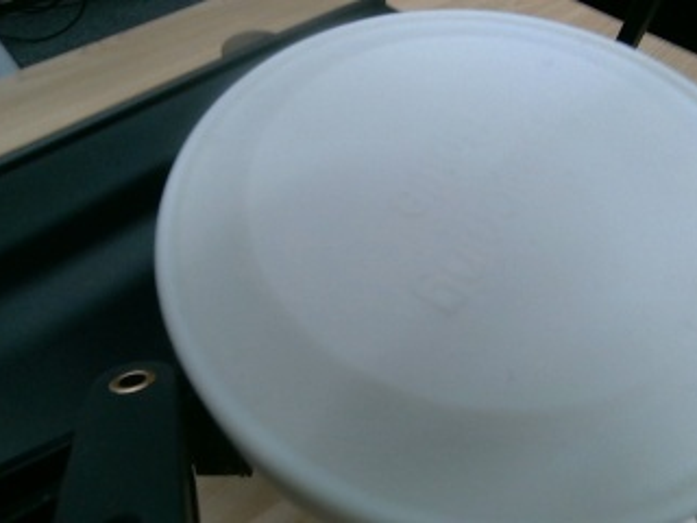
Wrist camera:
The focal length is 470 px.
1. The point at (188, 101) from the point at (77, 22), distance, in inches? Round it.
The distance is about 67in.
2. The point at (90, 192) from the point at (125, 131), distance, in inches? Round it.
The distance is about 2in.
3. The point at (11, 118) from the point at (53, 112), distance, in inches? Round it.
The distance is about 1in.
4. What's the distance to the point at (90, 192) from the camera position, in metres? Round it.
About 0.27m from the camera.
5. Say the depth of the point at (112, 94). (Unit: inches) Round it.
I'd estimate 13in.
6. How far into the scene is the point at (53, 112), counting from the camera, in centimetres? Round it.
32cm, roughly.
